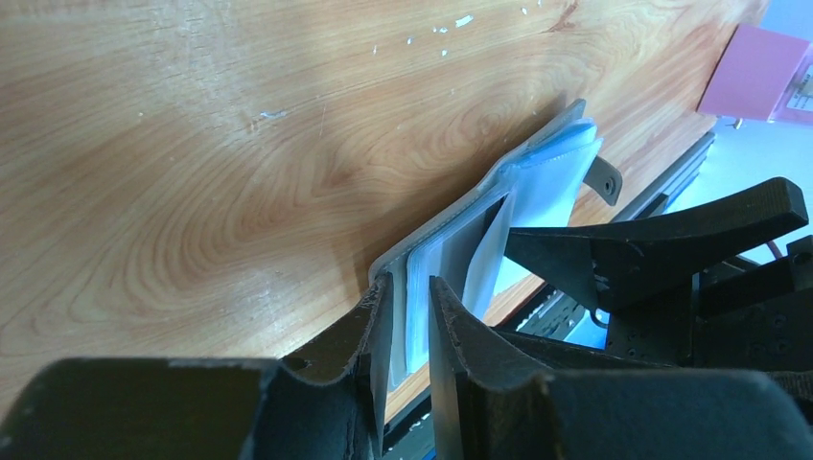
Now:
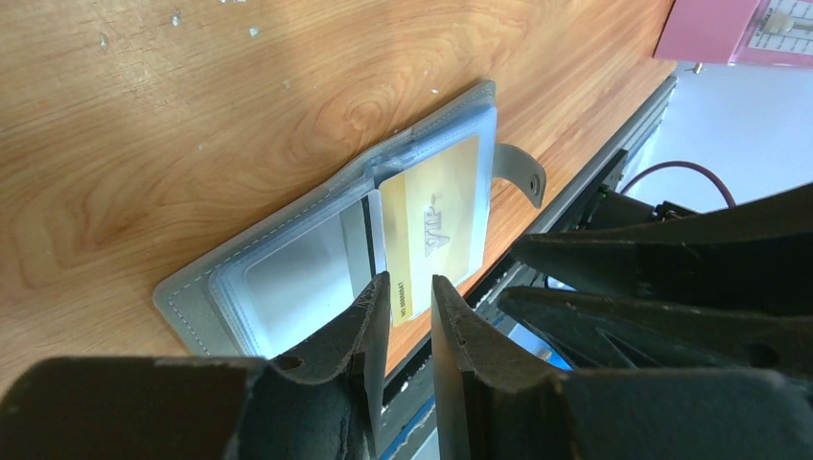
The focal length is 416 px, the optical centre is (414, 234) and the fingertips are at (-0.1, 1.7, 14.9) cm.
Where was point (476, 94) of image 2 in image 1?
[564, 118]
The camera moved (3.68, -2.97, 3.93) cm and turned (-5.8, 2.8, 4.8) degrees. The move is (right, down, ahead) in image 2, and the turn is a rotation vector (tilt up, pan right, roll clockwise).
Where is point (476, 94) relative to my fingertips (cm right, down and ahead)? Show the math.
In image 1: (564, 118)
Lens distortion: small
Without the rotation = (564, 118) rotated by (5.8, -2.8, -4.8) degrees = (534, 62)
Disparity in x = 534 - 476 = 58 px
Pixels from centre = 534 - 414 = 120 px
Depth = (focal length * move right - pixels from centre * move ahead) / disparity = (416 * 3.68 - 120 * 3.93) / 58 = (1530.88 - 471.6) / 58 = 1059.28 / 58 = 18.3 cm
Right of the camera = (x - centre x) * depth / focal length = (476 - 414) * 18.3 / 416 = 2.7 cm
Down from the camera = (y - centre y) * depth / focal length = (94 - 234) * 18.3 / 416 = -6.2 cm
From the fingertips = (right, down, depth) - fingertips = (2.7, -6.2, 18.3) - (-0.1, 1.7, 14.9) = (2.8, -7.9, 3.4) cm
Between the fingers? no
